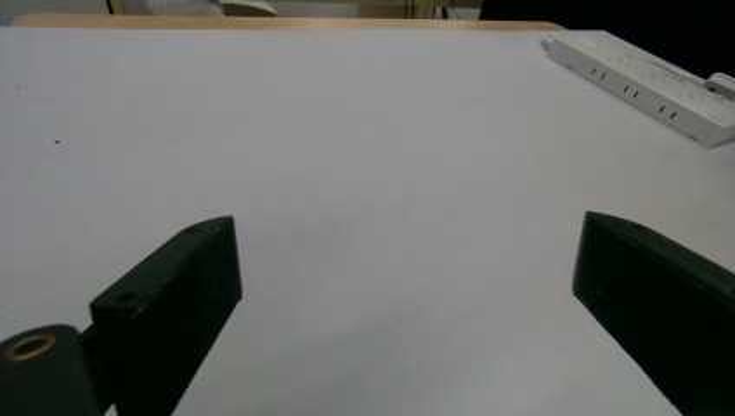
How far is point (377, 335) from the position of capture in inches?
6.59

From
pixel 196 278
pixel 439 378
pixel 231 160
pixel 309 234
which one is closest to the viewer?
pixel 196 278

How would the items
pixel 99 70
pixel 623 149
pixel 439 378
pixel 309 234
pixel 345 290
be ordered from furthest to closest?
pixel 623 149 > pixel 99 70 > pixel 309 234 > pixel 345 290 > pixel 439 378

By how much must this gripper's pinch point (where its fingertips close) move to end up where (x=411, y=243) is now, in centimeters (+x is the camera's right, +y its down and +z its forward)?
(1.5, 1.2, 9.7)

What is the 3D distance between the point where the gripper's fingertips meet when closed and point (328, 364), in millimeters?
75

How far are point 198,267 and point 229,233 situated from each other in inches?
0.57

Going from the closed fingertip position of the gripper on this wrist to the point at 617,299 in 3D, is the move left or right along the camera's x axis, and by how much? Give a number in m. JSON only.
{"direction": "right", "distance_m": 0.046}

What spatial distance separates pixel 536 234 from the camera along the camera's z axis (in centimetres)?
23.3

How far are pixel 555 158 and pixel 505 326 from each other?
178 millimetres

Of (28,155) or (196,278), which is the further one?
(28,155)

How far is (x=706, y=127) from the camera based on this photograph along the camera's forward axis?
0.36m

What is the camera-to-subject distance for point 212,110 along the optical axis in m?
0.27

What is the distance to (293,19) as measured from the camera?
48.2cm

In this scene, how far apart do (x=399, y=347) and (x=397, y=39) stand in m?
0.38

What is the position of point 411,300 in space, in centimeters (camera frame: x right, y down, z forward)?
(2.1, 4.5, 18.3)

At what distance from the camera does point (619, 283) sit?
0.270ft

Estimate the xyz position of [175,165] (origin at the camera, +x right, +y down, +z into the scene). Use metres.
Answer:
(-0.115, -0.026, 0.224)

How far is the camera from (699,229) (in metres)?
0.27

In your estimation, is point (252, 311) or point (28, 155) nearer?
point (252, 311)

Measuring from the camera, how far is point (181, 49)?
33.1cm

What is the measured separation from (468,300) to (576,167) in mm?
179

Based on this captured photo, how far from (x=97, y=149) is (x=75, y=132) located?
0.081 ft

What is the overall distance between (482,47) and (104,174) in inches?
17.00

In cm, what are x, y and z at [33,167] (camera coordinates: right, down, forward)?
(-18.3, -2.3, 20.5)

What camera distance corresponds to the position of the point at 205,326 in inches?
3.09

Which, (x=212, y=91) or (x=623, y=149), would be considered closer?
(x=212, y=91)

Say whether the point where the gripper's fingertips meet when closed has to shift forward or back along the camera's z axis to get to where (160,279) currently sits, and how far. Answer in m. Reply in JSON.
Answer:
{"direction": "back", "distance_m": 0.048}
